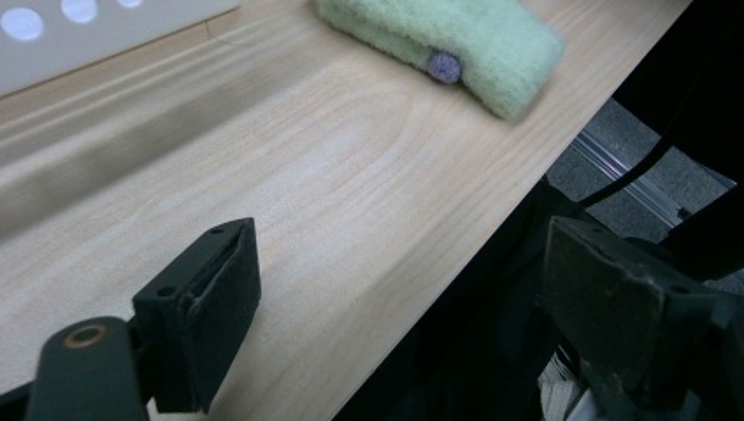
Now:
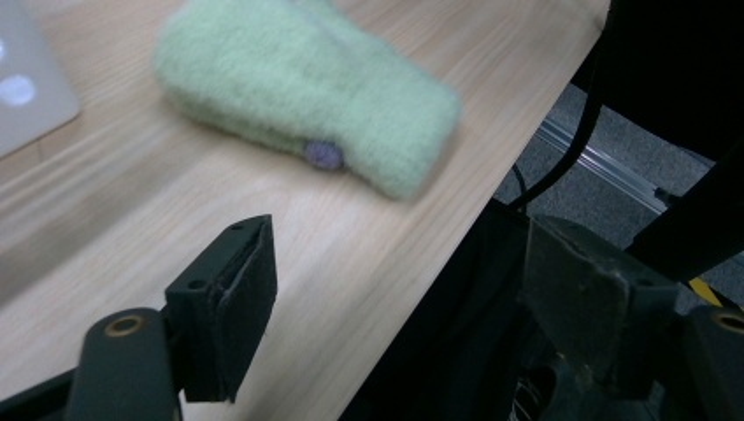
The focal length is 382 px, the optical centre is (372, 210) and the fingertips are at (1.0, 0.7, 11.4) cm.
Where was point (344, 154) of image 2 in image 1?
[465, 69]
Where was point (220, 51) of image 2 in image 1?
out of view
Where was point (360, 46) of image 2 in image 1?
out of view
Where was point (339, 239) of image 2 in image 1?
[453, 141]
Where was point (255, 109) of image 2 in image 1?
[397, 16]
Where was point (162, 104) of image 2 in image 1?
[304, 9]
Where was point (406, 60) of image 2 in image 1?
[517, 1]
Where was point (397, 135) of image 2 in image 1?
[514, 58]
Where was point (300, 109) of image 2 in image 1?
[437, 21]
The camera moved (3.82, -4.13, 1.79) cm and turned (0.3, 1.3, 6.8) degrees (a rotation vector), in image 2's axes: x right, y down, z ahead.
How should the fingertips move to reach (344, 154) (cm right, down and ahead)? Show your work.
Same point in image 1: (465, 69)
Lens distortion: small
With the camera's turn undone = (465, 69) rotated by (-0.3, -1.3, -6.8) degrees = (439, 62)
Parallax in x = 439 - 344 = 95 px
Pixels from centre = 439 - 372 = 67 px
Depth = (focal length * move right - pixels from centre * move ahead) / parallax = (382 * 3.82 - 67 * 1.79) / 95 = (1459.24 - 119.93) / 95 = 1339.31 / 95 = 14.1 cm
Right of the camera = (x - centre x) * depth / focal length = (344 - 372) * 14.1 / 382 = -1.0 cm
Down from the camera = (y - centre y) * depth / focal length = (154 - 210) * 14.1 / 382 = -2.1 cm
From the fingertips = (right, down, depth) - fingertips = (-1.0, -2.1, 14.1) - (1.0, 0.7, 11.4) = (-2.0, -2.8, 2.7) cm
Is that point where the fingertips would close? no
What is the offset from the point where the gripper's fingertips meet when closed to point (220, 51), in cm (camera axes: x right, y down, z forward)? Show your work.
Same point in image 1: out of view, so can't triangulate
Depth: about 13.4 cm
Right of the camera = (x - centre x) * depth / focal length = (220 - 372) * 13.4 / 382 = -5.3 cm
Down from the camera = (y - centre y) * depth / focal length = (51 - 210) * 13.4 / 382 = -5.6 cm
From the fingertips = (right, down, depth) - fingertips = (-5.3, -5.6, 13.4) - (1.0, 0.7, 11.4) = (-6.3, -6.3, 2.0) cm
Is that point where the fingertips would close? no
